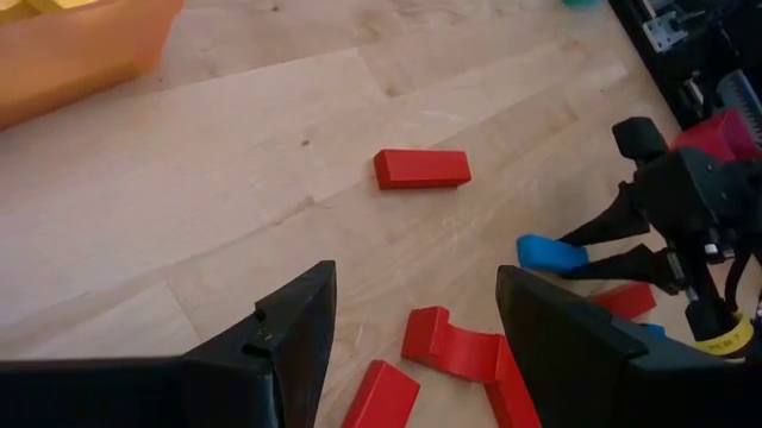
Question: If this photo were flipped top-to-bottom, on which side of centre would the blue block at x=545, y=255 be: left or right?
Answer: right

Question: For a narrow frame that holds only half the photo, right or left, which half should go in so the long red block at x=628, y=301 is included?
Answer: right

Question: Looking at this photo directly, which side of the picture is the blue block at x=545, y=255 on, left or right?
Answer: right

